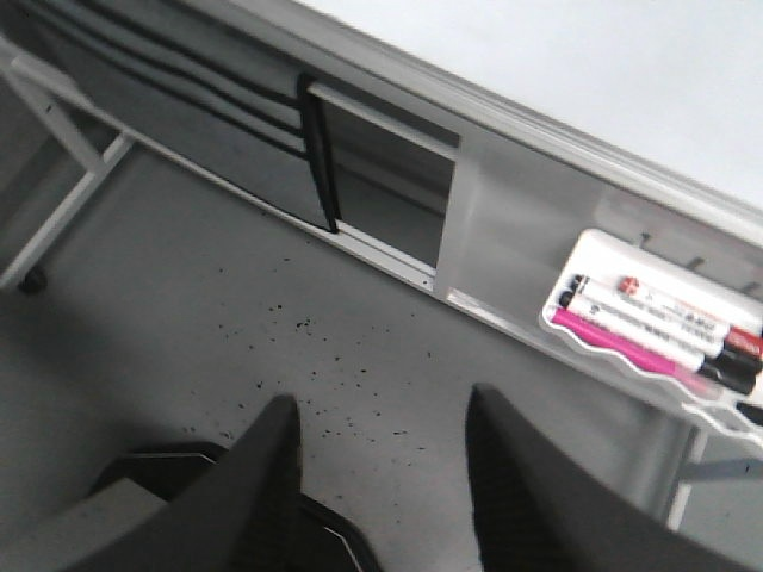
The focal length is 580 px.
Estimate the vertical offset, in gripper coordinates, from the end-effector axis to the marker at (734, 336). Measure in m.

0.119 down

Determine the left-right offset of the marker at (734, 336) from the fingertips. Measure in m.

0.252 to the right

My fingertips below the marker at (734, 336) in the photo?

yes

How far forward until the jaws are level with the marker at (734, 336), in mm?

276

